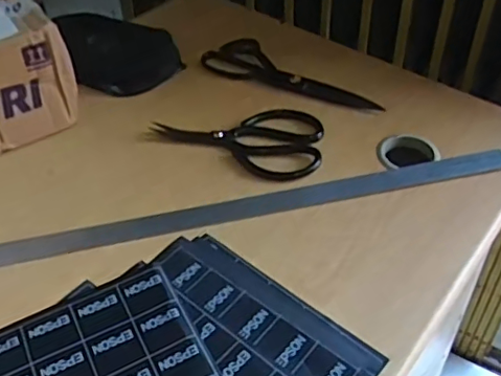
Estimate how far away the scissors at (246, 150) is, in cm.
64.8
